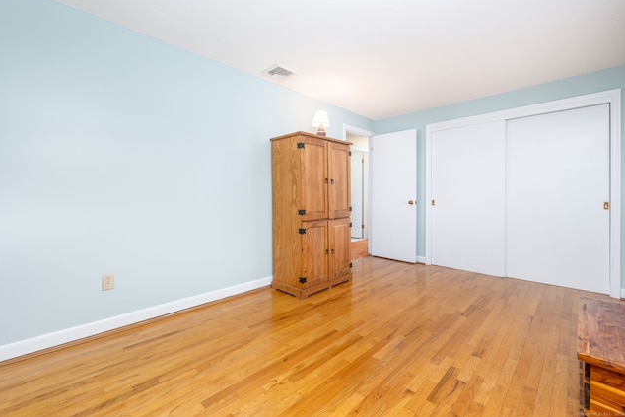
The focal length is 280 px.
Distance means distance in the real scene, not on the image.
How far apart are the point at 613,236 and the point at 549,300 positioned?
0.99 metres

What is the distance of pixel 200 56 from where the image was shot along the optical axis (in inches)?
102

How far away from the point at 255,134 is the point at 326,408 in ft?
8.39

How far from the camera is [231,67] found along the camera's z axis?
9.23ft

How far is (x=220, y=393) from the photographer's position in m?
1.47

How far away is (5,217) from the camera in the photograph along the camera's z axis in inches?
69.0

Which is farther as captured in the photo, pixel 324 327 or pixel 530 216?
pixel 530 216

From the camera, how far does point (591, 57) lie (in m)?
2.64

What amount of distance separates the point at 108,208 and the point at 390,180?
3.69m

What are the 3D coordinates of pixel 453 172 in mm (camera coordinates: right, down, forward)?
(2016, -518, 3935)

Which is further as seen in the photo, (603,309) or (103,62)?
(103,62)

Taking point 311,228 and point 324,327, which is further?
point 311,228

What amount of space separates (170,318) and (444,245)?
3601 mm

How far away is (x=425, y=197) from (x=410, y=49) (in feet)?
7.53

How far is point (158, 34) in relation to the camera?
2.27 m

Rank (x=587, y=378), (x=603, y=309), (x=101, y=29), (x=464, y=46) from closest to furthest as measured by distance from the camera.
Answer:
(x=587, y=378), (x=603, y=309), (x=101, y=29), (x=464, y=46)

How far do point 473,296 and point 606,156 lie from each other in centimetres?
203

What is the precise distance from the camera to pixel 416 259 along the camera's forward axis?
4282mm

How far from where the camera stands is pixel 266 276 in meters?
3.18

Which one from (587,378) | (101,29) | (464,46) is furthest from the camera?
(464,46)

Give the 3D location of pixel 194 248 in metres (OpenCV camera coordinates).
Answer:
(-1.11, 0.38, 2.59)

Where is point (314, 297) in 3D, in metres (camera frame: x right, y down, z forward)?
(0.03, 0.93, 2.89)

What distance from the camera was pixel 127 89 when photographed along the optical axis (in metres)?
2.19
